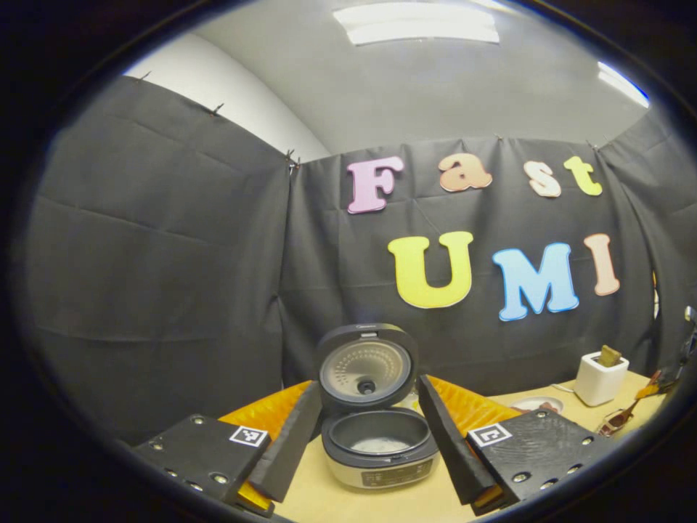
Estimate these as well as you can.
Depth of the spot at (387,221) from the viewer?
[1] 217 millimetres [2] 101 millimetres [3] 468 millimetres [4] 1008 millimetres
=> [4]
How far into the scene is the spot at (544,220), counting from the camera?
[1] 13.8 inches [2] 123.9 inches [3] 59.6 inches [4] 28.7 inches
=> [4]
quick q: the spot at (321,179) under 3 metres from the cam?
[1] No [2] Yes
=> [2]
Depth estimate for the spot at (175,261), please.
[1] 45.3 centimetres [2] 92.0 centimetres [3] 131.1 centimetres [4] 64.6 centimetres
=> [4]
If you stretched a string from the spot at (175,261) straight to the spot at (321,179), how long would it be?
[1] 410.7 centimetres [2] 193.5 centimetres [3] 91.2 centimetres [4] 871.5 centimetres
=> [3]
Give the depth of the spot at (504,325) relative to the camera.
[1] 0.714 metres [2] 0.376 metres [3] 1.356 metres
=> [1]
